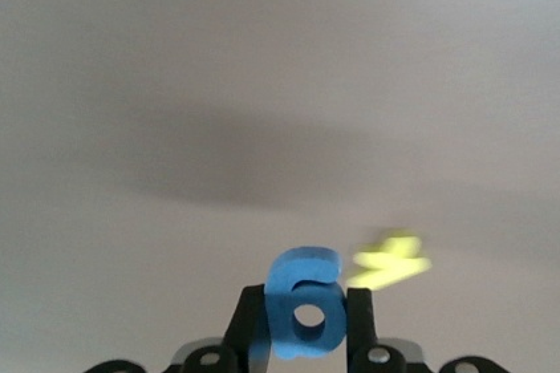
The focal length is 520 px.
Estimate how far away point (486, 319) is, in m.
0.27
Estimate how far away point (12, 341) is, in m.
0.28
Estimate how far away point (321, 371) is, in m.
0.29
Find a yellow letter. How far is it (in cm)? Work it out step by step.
Pixel: (390, 262)
Edges: (351, 275), (421, 246)
Size in pixels = √((421 - 351)² + (275 - 246)²) = 76 px
True size ≈ 3.9 cm
Depth = focal length · true size / size in pixels = 520 · 3.9 / 76 = 26.7 cm
